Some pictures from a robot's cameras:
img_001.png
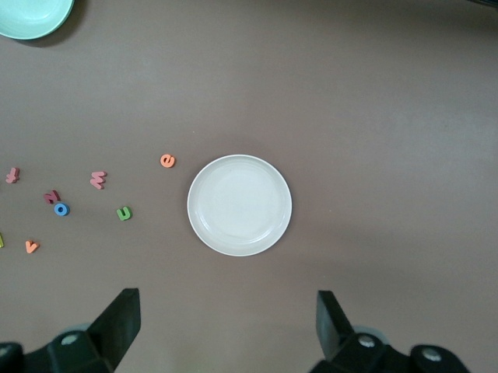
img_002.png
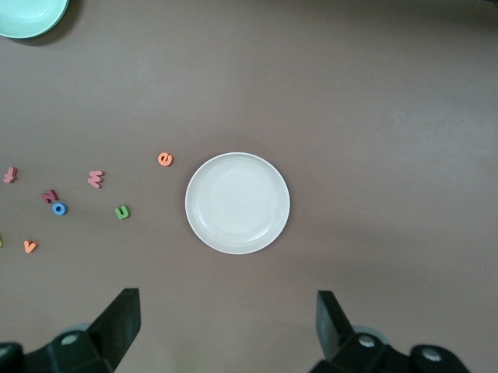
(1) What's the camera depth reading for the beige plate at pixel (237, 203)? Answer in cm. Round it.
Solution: 59
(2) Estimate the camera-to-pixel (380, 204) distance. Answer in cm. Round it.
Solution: 59
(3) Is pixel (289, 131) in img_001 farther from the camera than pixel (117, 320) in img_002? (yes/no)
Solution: Yes.
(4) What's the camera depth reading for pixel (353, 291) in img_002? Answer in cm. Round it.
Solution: 62
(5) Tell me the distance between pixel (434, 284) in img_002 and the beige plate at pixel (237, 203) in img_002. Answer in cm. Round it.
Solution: 44
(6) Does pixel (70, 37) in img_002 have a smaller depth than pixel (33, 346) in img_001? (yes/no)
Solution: Yes.
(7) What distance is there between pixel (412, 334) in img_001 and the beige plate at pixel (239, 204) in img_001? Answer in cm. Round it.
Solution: 46
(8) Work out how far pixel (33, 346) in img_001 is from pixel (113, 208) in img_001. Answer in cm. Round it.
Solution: 37
